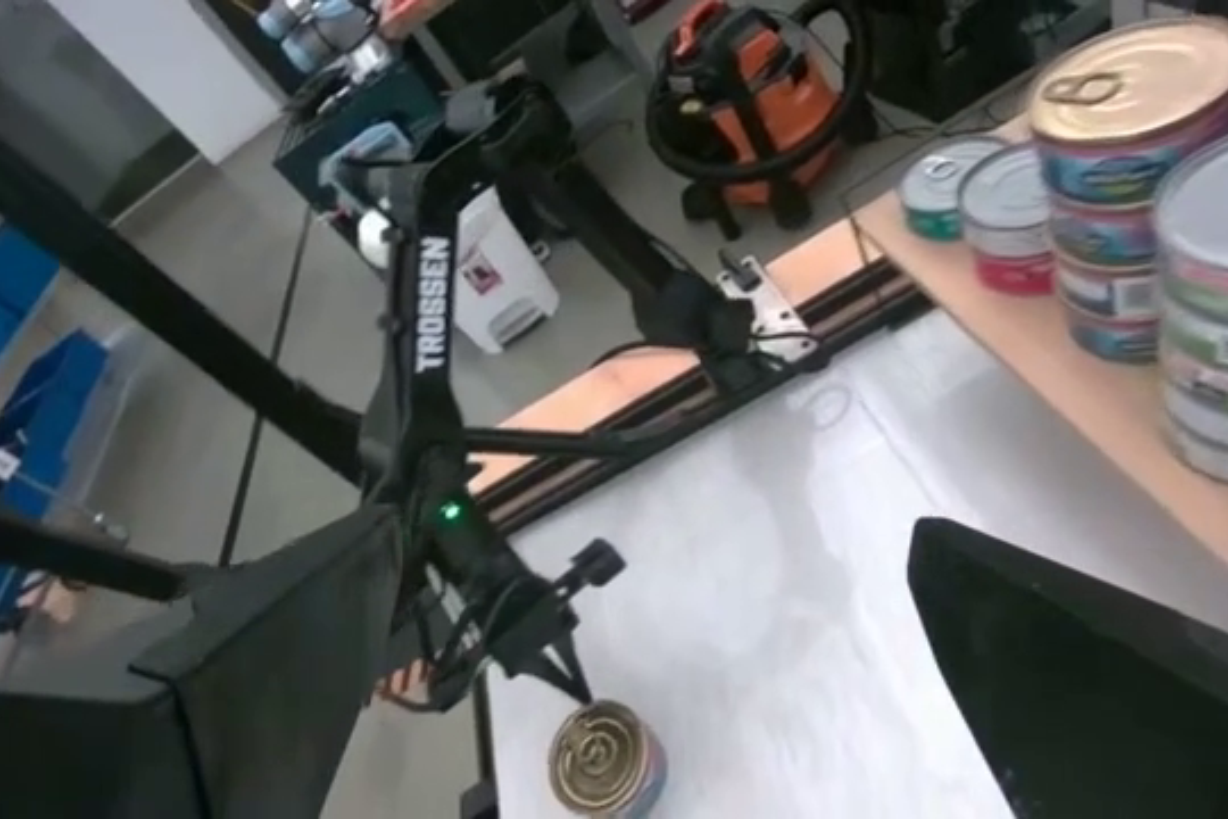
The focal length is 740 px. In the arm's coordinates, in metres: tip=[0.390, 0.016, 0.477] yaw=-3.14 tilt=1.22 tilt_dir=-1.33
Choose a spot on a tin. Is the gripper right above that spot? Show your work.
Tin: at (1140, 92)
Going straight down, the gripper lands: below the picture
Gap right in the picture ≈ 0.183 m
Gap up in the picture ≈ 0.288 m
Picture right, in the arm's axes = (cos(yaw), sin(yaw)) = (cos(-3.14), sin(-3.14)) = (-1.000, -0.002)
Picture up, in the arm's axes = (-sin(yaw), cos(yaw)) = (0.002, -1.000)
Move = gap right × picture right + gap up × picture up = 0.183 × (-1.000, -0.002) + 0.288 × (0.002, -1.000) = (-0.182, -0.288) m
New position = tip + move = (0.390, 0.016) + (-0.182, -0.288) = (0.208, -0.272) m
Distance to move = √((-0.182)² + (-0.288)²) = 0.341 m
Lined up (within 0.02 m)? 0.341 ≥ 0.02, so no
